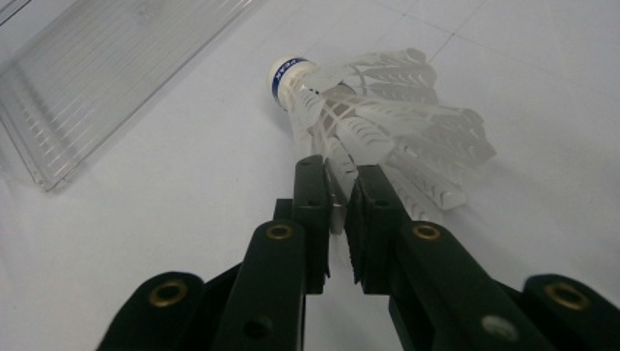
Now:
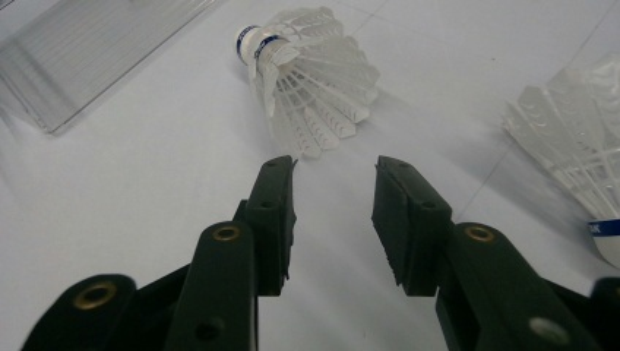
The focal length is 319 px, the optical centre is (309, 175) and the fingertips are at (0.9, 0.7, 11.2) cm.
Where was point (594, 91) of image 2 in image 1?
out of view
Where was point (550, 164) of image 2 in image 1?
out of view
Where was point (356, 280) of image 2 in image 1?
out of view
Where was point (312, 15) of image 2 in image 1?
[389, 56]
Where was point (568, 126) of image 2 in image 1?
out of view
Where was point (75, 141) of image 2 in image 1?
[76, 199]
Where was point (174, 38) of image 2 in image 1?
[192, 64]
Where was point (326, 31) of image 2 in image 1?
[406, 76]
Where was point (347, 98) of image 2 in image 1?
[432, 173]
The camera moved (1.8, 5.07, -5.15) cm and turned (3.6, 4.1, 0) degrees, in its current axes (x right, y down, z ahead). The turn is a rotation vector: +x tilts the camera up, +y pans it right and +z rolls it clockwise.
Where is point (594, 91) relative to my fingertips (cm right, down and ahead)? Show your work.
Same point in image 1: out of view, so can't triangulate
Depth by eye ~ 11.2 cm
Right of the camera = (x - centre x) * depth / focal length = (594 - 309) * 11.2 / 319 = 10.0 cm
Down from the camera = (y - centre y) * depth / focal length = (91 - 175) * 11.2 / 319 = -2.9 cm
From the fingertips = (right, down, depth) - fingertips = (10.0, -2.9, 11.2) - (0.9, 0.7, 11.2) = (9.1, -3.6, 0.0) cm
Between the fingers? no
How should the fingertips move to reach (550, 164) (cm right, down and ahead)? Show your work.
Same point in image 1: out of view, so can't triangulate
Depth by eye ~ 13.5 cm
Right of the camera = (x - centre x) * depth / focal length = (550 - 309) * 13.5 / 319 = 10.2 cm
Down from the camera = (y - centre y) * depth / focal length = (164 - 175) * 13.5 / 319 = -0.5 cm
From the fingertips = (right, down, depth) - fingertips = (10.2, -0.5, 13.5) - (0.9, 0.7, 11.2) = (9.3, -1.2, 2.3) cm
Between the fingers? no
